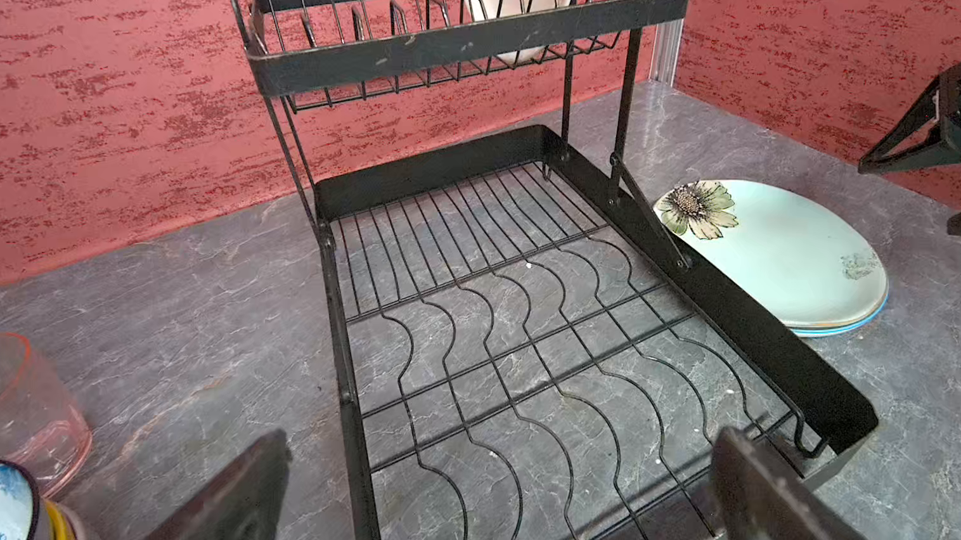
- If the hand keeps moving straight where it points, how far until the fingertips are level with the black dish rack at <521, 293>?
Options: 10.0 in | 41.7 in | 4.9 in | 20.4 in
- 10.0 in
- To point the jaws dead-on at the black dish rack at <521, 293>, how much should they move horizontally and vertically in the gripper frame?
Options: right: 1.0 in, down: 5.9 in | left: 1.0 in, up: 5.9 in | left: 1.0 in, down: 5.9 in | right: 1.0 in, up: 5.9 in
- right: 1.0 in, down: 5.9 in
